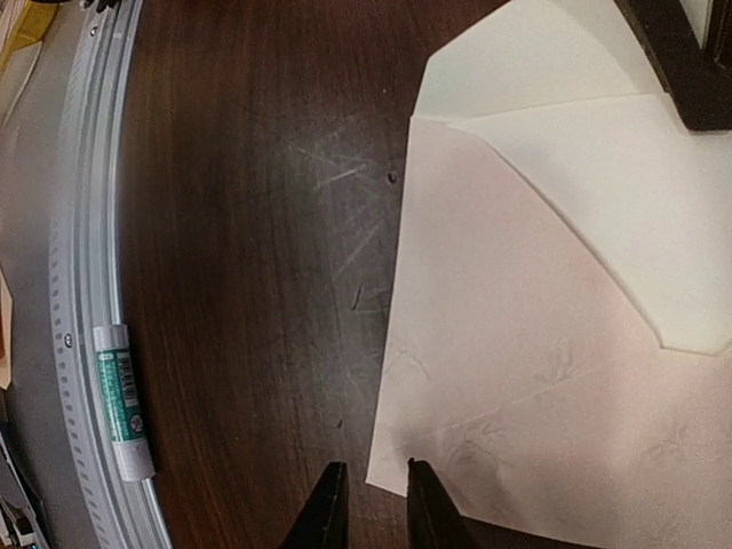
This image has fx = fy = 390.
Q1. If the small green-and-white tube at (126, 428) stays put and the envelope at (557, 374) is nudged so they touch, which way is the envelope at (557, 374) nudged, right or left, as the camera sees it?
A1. Left.

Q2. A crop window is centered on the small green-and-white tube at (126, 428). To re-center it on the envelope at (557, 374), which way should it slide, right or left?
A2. Right.

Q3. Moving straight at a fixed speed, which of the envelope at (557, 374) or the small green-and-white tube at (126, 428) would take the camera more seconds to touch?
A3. The small green-and-white tube.

